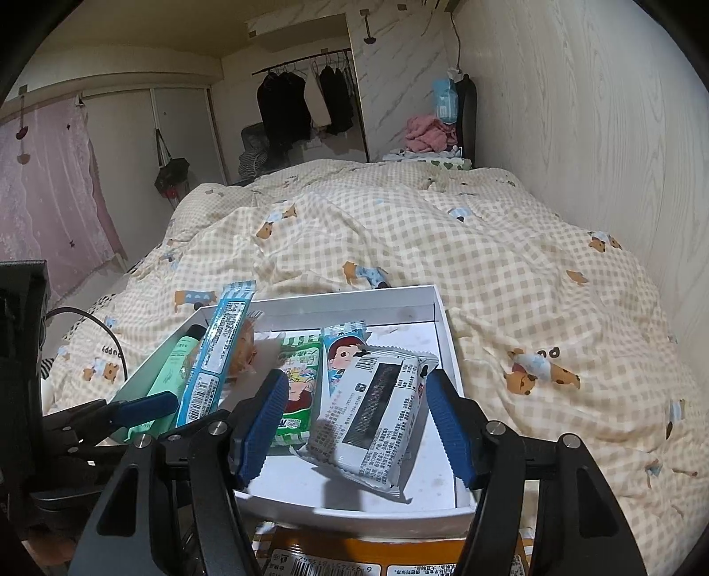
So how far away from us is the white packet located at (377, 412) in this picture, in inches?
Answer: Close to 5.4 in.
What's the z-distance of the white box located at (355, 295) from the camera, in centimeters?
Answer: 24.9 cm or so.
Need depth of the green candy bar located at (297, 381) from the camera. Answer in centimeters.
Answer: Somewhere near 18.8 cm.
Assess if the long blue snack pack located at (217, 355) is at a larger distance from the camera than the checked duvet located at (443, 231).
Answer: No
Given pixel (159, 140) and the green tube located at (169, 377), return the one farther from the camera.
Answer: Pixel (159, 140) is further.
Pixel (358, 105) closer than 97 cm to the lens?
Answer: No
